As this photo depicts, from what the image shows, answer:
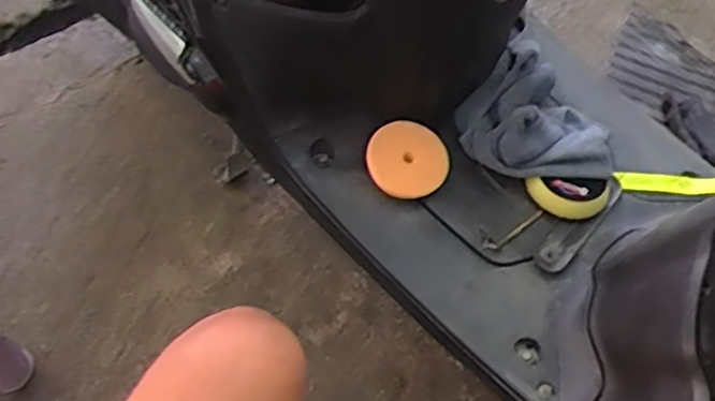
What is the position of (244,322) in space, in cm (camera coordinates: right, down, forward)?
(-8.4, 9.0, 50.6)

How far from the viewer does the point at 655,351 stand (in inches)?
23.49

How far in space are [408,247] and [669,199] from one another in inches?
12.92

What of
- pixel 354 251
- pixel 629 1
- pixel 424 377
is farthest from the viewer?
pixel 629 1

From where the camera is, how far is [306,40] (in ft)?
2.227

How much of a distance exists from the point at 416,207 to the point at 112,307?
49.3cm

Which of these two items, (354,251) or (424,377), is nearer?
(354,251)

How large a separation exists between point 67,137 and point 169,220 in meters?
0.238

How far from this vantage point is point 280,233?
1061 mm

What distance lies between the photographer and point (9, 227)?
1.008 m

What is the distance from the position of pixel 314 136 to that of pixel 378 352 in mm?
370

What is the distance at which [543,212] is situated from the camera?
0.761m

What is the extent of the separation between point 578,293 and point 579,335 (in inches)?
1.90

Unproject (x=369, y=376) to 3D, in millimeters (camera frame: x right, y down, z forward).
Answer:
(17, 246, 949)

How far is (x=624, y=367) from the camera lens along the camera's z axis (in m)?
0.632

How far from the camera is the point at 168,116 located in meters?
1.146

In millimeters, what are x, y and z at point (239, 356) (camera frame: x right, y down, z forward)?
(-83, 110, 481)

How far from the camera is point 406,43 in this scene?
68.0cm

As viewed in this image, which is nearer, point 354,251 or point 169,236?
point 354,251

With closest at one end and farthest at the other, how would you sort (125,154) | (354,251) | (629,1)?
1. (354,251)
2. (125,154)
3. (629,1)

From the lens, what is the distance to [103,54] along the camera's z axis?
1183 mm

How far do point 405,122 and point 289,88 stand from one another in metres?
0.132

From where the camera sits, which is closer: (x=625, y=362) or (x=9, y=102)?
(x=625, y=362)
